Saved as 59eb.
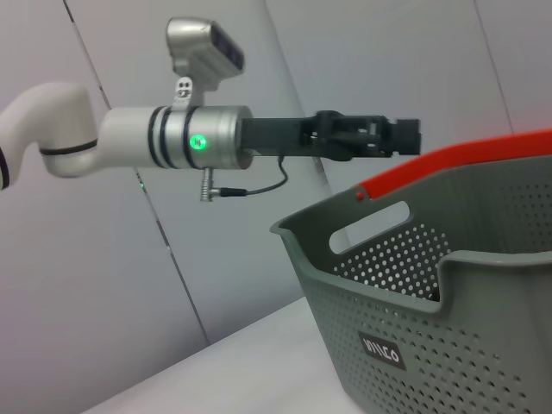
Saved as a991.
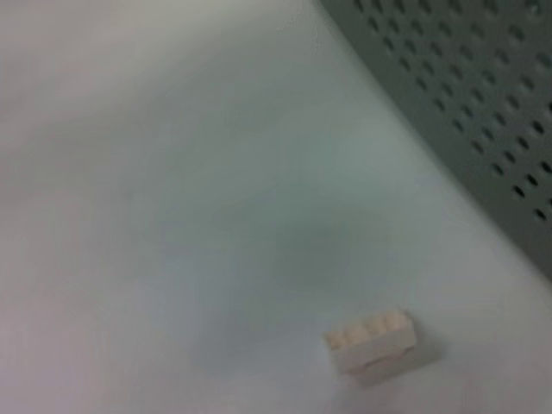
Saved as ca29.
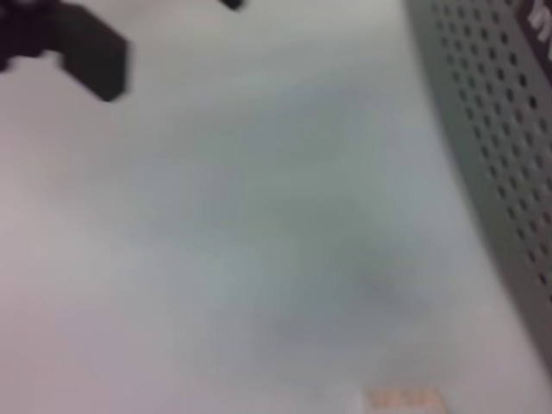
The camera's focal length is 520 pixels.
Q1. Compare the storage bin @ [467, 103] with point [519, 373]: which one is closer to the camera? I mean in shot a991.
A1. Going with the storage bin @ [467, 103].

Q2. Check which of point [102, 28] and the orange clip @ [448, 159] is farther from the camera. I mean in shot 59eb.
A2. My answer is point [102, 28].

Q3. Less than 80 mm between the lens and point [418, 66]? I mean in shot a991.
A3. no

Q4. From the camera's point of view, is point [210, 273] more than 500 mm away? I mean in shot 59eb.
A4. yes

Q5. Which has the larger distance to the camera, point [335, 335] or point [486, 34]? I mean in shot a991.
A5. Point [335, 335] is more distant.

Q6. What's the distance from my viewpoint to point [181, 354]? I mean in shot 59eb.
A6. The depth is 887 mm.

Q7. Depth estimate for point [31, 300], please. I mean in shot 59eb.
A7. It's about 809 mm away.

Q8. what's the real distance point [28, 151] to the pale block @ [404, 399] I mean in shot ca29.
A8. Approximately 224 mm.

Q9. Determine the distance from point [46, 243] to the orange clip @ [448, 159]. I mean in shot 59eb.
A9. Approximately 598 mm.

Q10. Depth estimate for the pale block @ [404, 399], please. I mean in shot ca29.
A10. 238 mm, roughly.

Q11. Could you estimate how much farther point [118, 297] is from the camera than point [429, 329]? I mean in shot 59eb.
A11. About 519 mm.

